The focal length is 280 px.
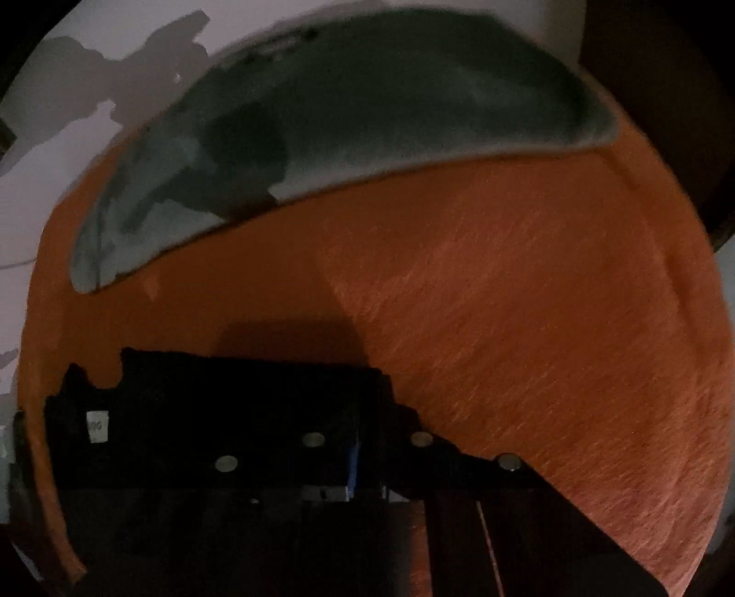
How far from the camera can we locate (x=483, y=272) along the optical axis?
0.165 meters

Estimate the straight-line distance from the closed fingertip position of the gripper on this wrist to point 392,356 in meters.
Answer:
0.028

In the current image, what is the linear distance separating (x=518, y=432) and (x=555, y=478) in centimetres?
4.3

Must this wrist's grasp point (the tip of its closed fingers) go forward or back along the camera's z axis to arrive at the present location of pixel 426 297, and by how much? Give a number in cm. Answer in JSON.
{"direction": "forward", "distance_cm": 3.4}

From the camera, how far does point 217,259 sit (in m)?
0.193

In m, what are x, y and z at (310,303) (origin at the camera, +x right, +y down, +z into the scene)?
(-0.034, -0.004, 0.168)

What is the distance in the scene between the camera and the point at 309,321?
0.536ft

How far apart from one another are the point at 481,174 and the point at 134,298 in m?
0.313

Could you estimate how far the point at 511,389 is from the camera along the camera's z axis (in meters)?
0.138

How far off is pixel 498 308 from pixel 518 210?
0.081 meters

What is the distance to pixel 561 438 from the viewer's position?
0.123 metres

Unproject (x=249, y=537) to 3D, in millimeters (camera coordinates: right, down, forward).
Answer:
(-27, 52, 45)

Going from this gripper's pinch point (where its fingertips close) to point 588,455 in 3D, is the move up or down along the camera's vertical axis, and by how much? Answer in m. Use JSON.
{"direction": "down", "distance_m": 0.052}

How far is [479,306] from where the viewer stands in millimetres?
157

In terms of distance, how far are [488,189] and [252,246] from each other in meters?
0.181

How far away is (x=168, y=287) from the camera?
190 millimetres

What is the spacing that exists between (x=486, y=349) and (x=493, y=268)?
5.3cm

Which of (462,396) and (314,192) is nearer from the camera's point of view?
(462,396)

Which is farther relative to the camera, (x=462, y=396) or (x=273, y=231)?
(x=273, y=231)

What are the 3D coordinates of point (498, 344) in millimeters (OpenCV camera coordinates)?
(75, 19, 148)

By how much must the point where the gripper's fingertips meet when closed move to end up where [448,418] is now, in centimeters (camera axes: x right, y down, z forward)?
(4.1, 2.0, 0.8)

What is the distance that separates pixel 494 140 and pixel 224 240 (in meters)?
0.228

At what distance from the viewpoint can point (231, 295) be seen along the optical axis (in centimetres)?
17.7

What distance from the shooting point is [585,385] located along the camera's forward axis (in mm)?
131
